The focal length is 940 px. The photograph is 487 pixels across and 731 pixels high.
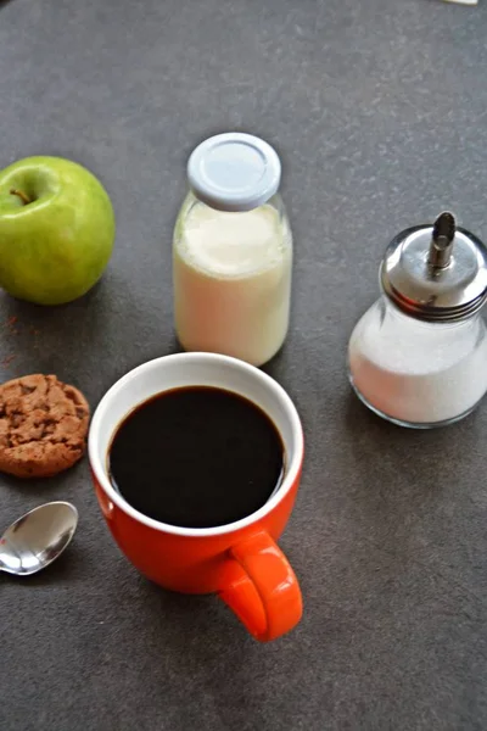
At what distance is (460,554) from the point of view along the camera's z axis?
0.71 meters

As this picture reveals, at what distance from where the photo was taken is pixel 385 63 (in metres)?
1.02

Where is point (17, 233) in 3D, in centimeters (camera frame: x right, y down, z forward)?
(-19, -11, 78)

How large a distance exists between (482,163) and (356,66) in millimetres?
185

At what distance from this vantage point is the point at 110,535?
0.72 metres

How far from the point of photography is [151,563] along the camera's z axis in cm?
62

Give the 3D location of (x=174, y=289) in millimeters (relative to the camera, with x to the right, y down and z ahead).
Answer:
(-57, -64, 786)

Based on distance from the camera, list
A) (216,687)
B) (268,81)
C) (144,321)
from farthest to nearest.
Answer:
(268,81)
(144,321)
(216,687)

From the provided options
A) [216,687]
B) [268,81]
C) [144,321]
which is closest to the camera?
[216,687]

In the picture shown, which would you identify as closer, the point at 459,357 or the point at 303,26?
the point at 459,357

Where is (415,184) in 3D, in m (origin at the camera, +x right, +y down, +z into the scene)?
(0.17, -0.18, 0.92)

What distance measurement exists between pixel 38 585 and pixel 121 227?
0.35 metres

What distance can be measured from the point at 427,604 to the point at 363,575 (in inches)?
2.0

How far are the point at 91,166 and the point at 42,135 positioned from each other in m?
0.07

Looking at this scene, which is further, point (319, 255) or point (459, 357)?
point (319, 255)

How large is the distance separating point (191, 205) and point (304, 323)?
0.52 ft

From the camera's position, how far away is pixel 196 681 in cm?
65

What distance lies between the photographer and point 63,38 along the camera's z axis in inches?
40.2

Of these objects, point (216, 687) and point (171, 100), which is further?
point (171, 100)

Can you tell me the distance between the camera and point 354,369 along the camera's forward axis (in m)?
0.78

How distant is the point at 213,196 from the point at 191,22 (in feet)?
1.48

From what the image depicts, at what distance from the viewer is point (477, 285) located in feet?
2.24

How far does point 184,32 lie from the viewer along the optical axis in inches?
40.6
